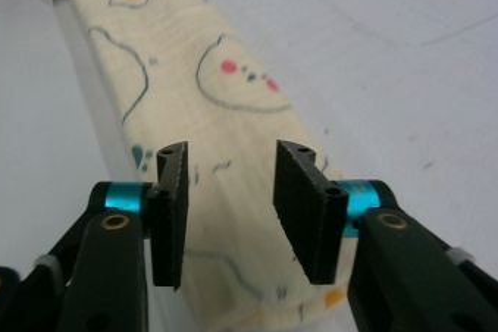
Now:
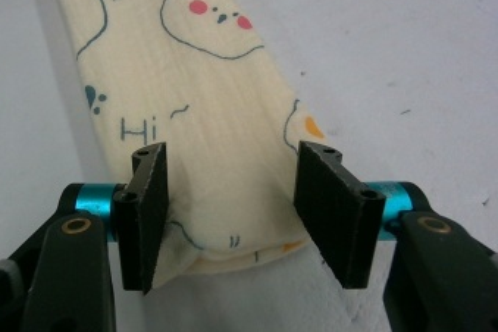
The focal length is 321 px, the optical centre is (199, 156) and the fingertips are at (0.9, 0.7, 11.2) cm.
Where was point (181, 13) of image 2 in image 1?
[215, 73]
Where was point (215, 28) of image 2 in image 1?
[245, 86]
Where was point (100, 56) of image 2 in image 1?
[144, 117]
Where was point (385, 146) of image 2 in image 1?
[412, 201]
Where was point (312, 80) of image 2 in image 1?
[336, 136]
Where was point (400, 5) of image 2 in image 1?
[412, 57]
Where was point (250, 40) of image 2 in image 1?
[275, 101]
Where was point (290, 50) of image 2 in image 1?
[313, 109]
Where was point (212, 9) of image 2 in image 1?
[241, 69]
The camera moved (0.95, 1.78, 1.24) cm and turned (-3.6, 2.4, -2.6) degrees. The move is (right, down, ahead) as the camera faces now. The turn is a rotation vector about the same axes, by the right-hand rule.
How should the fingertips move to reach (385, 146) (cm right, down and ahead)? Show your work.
In image 1: (412, 201)
Lens distortion: small
Without the rotation = (412, 201) rotated by (3.6, -2.4, 2.6) degrees = (390, 189)
Shift in y = 189 - 146 = 43 px
Pixels from centre = 189 - 156 = 33 px
Depth = (focal length * move down - pixels from centre * move ahead) / shift = (321 * 1.78 - 33 * 1.24) / 43 = (571.38 - 40.92) / 43 = 530.46 / 43 = 12.3 cm
Right of the camera = (x - centre x) * depth / focal length = (385 - 199) * 12.3 / 321 = 7.1 cm
Down from the camera = (y - centre y) * depth / focal length = (146 - 156) * 12.3 / 321 = -0.4 cm
From the fingertips = (right, down, depth) - fingertips = (7.1, -0.4, 12.3) - (0.9, 0.7, 11.2) = (6.2, -1.1, 1.1) cm
Between the fingers? no
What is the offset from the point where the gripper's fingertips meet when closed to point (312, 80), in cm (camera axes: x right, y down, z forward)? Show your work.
In image 1: (336, 136)
Lens distortion: small
Without the rotation = (336, 136) rotated by (3.6, -2.4, 2.6) degrees = (322, 122)
Shift in y = 122 - 80 = 42 px
Pixels from centre = 122 - 156 = -34 px
Depth = (focal length * move down - pixels from centre * move ahead) / shift = (321 * 1.78 - (-34) * 1.24) / 42 = (571.38 - (-42.16)) / 42 = 613.54 / 42 = 14.6 cm
Right of the camera = (x - centre x) * depth / focal length = (312 - 199) * 14.6 / 321 = 5.1 cm
Down from the camera = (y - centre y) * depth / focal length = (80 - 156) * 14.6 / 321 = -3.5 cm
From the fingertips = (right, down, depth) - fingertips = (5.1, -3.5, 14.6) - (0.9, 0.7, 11.2) = (4.2, -4.2, 3.4) cm
Between the fingers? no
